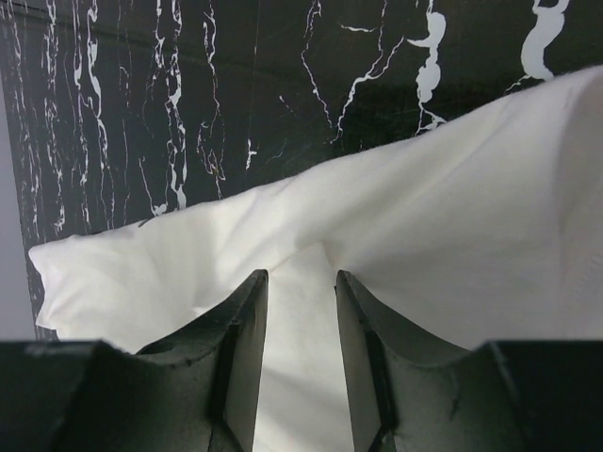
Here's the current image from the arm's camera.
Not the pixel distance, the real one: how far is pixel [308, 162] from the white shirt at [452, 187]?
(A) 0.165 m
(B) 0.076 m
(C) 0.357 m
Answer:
B
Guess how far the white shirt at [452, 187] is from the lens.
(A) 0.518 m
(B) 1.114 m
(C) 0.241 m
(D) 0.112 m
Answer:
D
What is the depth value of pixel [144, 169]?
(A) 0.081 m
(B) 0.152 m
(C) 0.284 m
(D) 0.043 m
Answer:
C
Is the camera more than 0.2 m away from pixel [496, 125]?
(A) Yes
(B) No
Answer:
B
